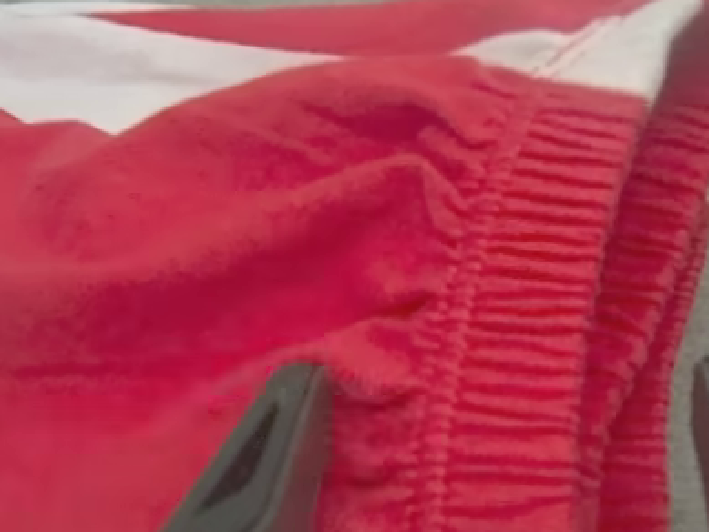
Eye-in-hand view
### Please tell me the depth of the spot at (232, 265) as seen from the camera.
Around 127 millimetres.

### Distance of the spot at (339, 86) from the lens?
130 millimetres or so.

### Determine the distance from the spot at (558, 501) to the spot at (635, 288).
Roughly 43 millimetres in a straight line.

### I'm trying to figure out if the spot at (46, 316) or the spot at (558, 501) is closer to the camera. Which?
the spot at (558, 501)

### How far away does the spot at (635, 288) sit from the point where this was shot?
About 126 millimetres.

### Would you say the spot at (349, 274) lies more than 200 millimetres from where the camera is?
No.

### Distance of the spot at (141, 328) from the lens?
133 millimetres.

